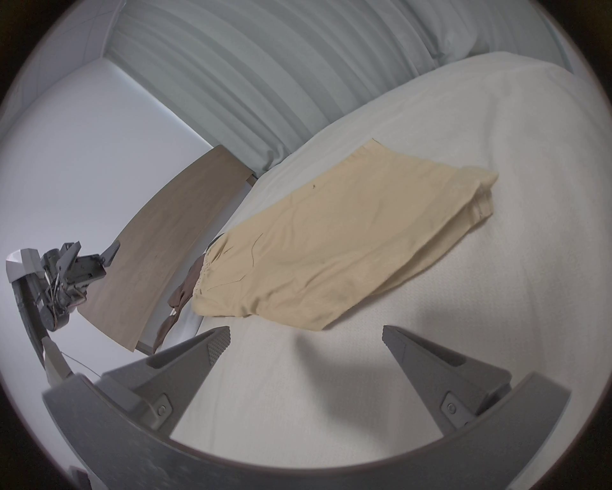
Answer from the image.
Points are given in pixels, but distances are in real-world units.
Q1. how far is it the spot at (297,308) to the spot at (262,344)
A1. approx 2.9 in

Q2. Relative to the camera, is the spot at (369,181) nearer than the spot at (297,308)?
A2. no

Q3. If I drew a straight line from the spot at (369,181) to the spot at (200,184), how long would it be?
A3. Looks like 47.4 in.

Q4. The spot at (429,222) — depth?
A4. Close to 3.8 in.

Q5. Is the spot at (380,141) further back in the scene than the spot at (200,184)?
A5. no

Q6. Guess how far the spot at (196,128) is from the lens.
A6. 39.9 in or so.

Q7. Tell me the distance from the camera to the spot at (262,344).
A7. Looks like 6.2 in.

